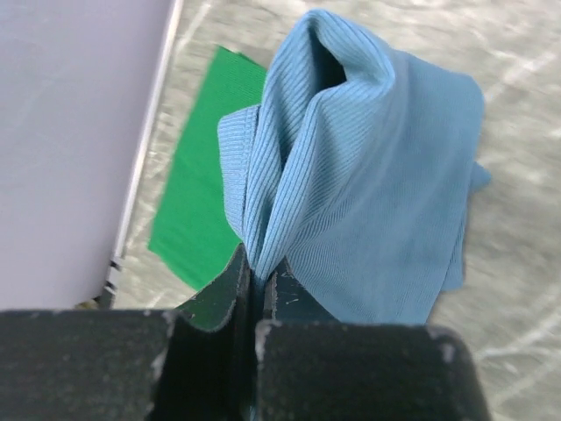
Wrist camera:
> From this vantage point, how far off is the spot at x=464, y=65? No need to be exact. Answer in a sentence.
The distance from the camera to the spot at x=464, y=65 is 22 cm.
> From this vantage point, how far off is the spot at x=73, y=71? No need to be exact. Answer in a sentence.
The distance from the camera to the spot at x=73, y=71 is 30 cm.
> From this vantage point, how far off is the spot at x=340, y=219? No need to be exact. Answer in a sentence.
The distance from the camera to the spot at x=340, y=219 is 15 cm.
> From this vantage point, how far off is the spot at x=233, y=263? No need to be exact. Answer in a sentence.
The distance from the camera to the spot at x=233, y=263 is 12 cm.
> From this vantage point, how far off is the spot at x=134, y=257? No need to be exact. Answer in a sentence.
The distance from the camera to the spot at x=134, y=257 is 38 cm.
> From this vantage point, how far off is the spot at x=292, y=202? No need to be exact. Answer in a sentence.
The distance from the camera to the spot at x=292, y=202 is 11 cm.
